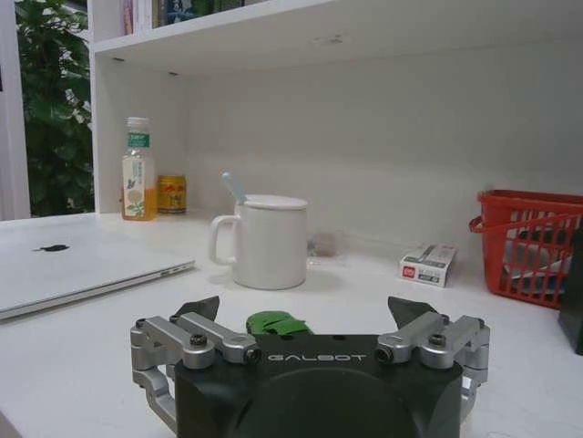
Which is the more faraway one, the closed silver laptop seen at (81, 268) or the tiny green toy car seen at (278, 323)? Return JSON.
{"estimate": "closed silver laptop"}

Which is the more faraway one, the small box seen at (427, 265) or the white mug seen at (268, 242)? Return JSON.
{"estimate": "small box"}

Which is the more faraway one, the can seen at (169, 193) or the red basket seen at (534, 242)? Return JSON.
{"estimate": "can"}

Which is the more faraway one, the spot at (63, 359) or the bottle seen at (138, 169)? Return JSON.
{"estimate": "bottle seen at (138, 169)"}

